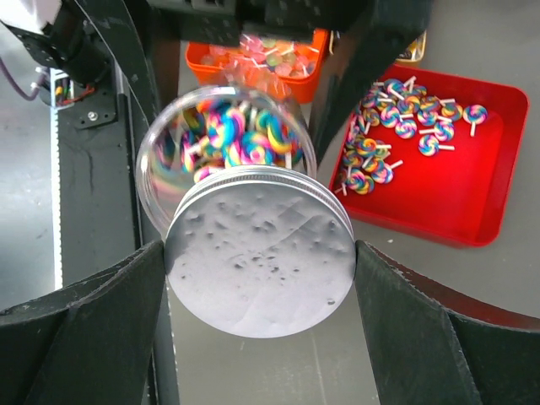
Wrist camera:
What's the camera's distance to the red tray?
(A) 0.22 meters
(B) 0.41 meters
(B) 0.41 meters

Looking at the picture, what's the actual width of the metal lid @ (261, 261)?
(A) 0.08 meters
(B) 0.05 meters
(A) 0.08 meters

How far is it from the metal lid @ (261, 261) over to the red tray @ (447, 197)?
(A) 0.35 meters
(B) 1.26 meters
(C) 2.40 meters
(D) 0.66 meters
(A) 0.35 meters

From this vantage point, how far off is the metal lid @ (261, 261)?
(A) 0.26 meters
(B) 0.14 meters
(B) 0.14 meters

